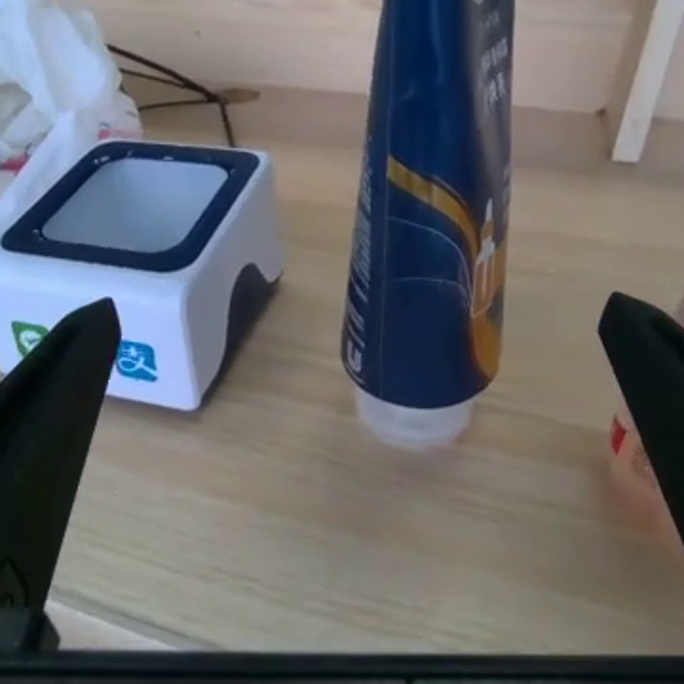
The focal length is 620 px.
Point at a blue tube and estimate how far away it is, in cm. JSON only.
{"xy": [436, 209], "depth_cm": 16.2}
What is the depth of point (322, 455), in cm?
23.1
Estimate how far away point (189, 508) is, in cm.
21.7
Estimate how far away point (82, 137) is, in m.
0.368
